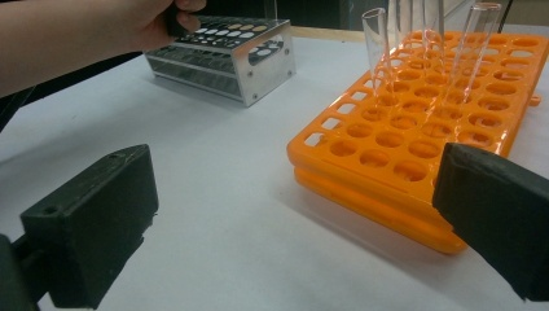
point (338, 13) z-depth: 149 centimeters
point (513, 136) z-depth: 17 centimeters
point (290, 217) z-depth: 22 centimeters
